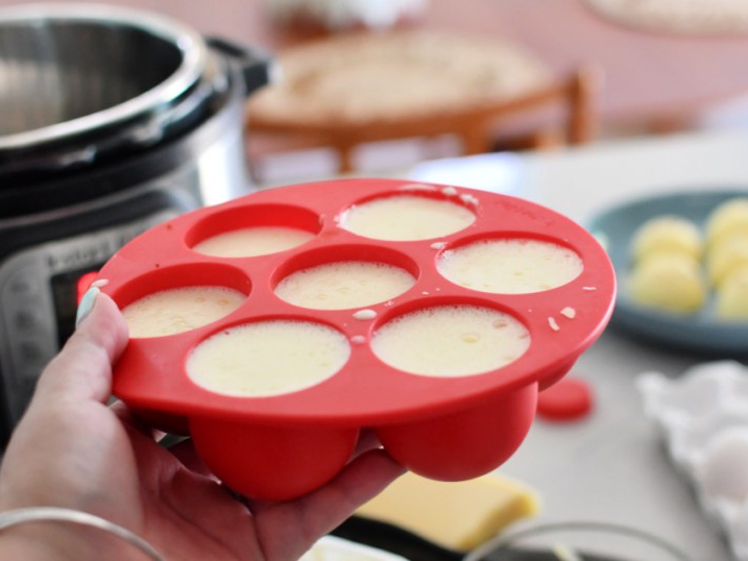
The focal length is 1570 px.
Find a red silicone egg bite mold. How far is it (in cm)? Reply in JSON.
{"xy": [364, 381], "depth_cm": 59.9}
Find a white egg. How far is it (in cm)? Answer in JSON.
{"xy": [737, 462], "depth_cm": 80.4}
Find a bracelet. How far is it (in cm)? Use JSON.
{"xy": [43, 515], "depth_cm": 59.5}
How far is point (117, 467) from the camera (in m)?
0.64
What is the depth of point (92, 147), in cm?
75.8
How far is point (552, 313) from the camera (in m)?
0.63
